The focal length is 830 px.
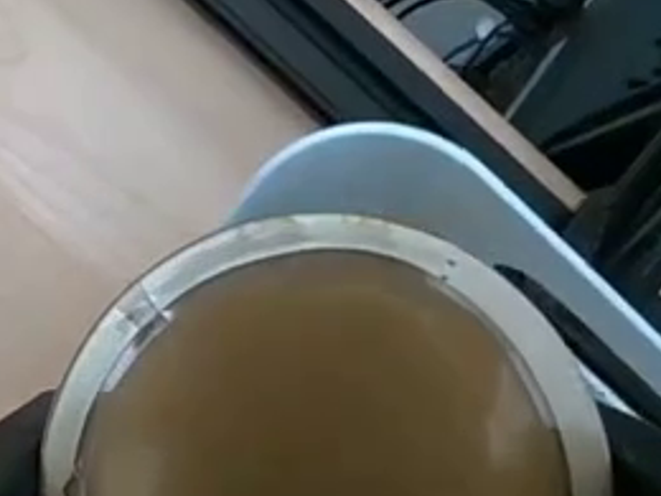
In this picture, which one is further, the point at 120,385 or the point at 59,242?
the point at 59,242

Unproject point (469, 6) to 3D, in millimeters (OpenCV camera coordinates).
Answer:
(125, -223, 796)

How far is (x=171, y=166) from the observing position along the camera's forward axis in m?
0.20

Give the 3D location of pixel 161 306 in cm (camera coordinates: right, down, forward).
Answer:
(-1.7, 0.6, 8.3)

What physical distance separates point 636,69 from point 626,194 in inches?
14.56

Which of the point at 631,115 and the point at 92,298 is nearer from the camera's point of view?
the point at 92,298

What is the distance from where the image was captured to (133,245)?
0.19 meters

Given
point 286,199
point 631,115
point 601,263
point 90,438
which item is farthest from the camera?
point 631,115

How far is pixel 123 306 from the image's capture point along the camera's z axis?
0.273 feet

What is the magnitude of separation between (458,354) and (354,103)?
11.6cm

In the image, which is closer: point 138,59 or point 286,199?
point 286,199

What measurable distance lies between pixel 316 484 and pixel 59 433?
0.088 ft

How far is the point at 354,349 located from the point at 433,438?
0.038 feet

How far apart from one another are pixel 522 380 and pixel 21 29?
0.16 meters

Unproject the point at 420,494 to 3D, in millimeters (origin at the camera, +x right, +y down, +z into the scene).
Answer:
(9, 24, 81)

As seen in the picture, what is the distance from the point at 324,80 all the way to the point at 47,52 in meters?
0.07

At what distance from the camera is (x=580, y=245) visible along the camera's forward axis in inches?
7.24

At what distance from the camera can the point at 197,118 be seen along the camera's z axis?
197 millimetres

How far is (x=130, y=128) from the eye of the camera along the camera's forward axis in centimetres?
19.4

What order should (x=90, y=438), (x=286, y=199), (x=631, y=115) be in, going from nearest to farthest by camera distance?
1. (x=90, y=438)
2. (x=286, y=199)
3. (x=631, y=115)

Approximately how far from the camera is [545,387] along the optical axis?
0.274 ft

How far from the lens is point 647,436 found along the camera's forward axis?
0.09 m

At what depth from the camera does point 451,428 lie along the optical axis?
0.269ft
